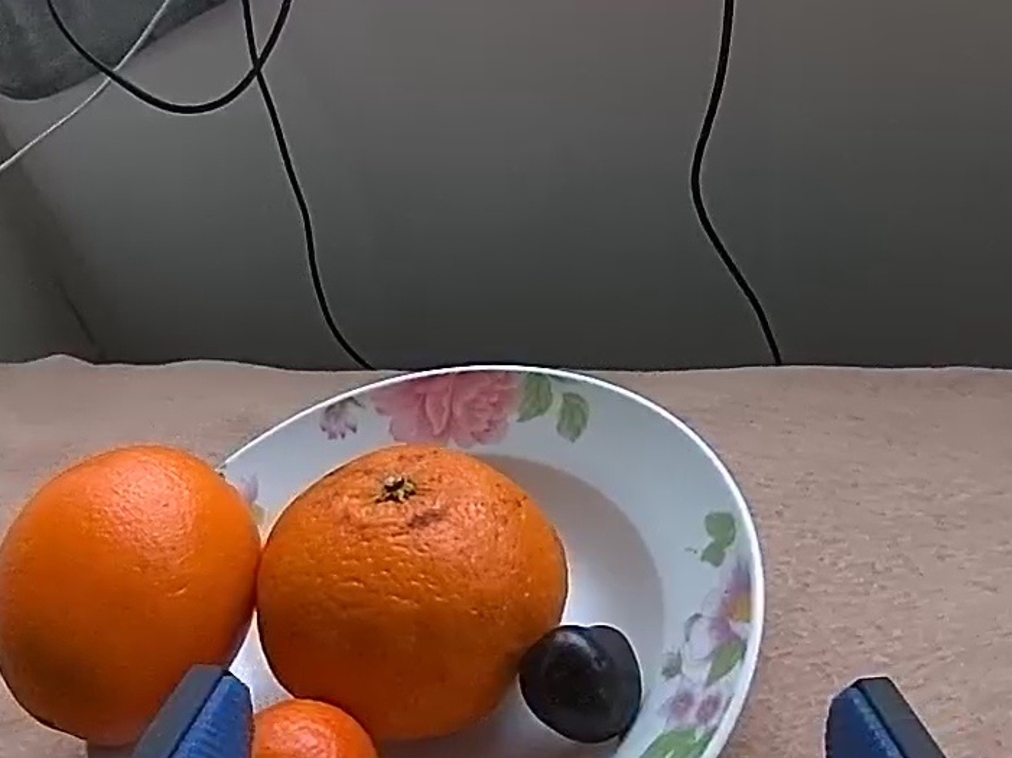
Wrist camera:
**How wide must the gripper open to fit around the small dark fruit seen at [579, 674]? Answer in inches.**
approximately 1.0 inches

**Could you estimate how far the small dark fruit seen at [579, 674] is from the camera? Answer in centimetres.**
approximately 18.4 centimetres

